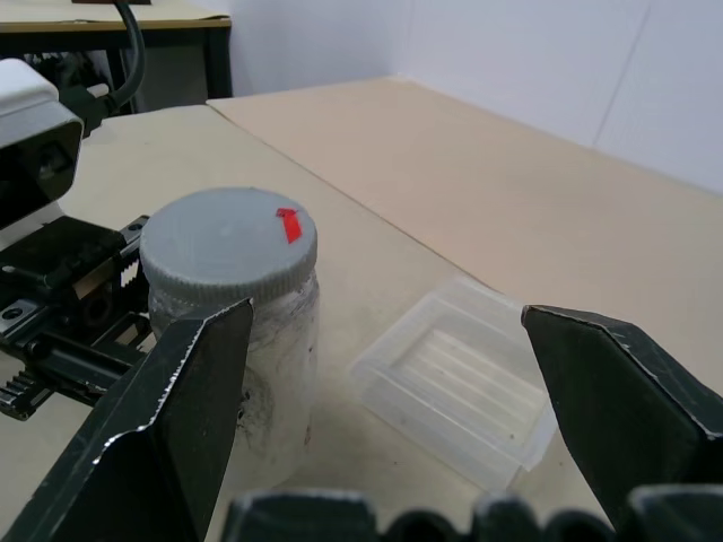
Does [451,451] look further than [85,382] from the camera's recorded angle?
Yes

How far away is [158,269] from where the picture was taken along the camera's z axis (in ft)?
0.397

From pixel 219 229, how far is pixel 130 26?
116mm

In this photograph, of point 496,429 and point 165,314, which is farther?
point 496,429

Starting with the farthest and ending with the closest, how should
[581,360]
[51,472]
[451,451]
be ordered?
1. [451,451]
2. [581,360]
3. [51,472]

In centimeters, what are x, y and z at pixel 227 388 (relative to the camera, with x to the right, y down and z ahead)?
(-2.4, 2.3, 8.4)

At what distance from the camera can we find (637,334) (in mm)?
73

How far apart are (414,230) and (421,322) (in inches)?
5.12

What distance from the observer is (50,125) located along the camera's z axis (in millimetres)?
148

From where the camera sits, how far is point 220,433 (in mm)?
79

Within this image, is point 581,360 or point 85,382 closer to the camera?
point 581,360

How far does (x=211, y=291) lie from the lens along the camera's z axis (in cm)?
11.9

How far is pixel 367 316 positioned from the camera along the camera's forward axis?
315 millimetres

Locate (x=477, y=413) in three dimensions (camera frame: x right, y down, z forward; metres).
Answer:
(0.068, 0.081, 0.251)

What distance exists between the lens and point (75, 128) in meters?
0.158

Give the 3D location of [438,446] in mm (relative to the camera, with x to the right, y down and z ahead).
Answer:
(44, 94, 236)

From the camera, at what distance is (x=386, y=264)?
0.368 m

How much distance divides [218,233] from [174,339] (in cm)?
6.7

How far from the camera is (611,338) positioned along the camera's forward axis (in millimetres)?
73

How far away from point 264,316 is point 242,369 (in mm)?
35

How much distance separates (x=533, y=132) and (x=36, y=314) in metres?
0.695

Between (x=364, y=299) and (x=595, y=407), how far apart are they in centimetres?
25.6

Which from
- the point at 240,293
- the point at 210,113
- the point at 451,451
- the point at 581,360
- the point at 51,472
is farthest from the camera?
the point at 210,113
